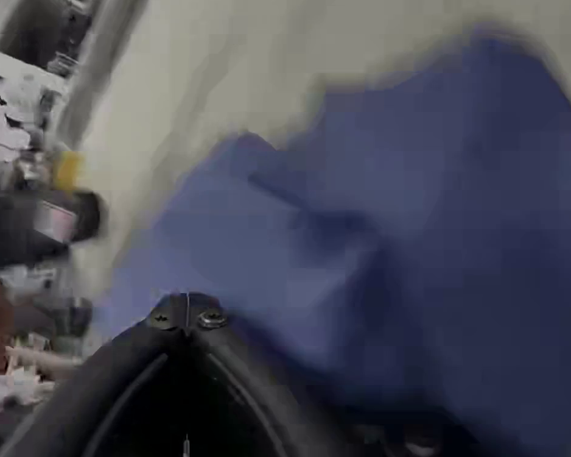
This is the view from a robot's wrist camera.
What's the distance to the spot at (191, 353) from the camera position, in m? Answer: 0.089 m
Could you check which is nearer to the camera, the spot at (148, 126) or the spot at (193, 82)? Answer: The spot at (193, 82)
Given the spot at (285, 25) and the spot at (127, 207), return the one farther from the camera. Answer: The spot at (127, 207)
The spot at (165, 329) or the spot at (269, 69), farther from camera? Answer: The spot at (269, 69)
dist the spot at (285, 25) to the spot at (127, 207), in m? Answer: 0.286 m
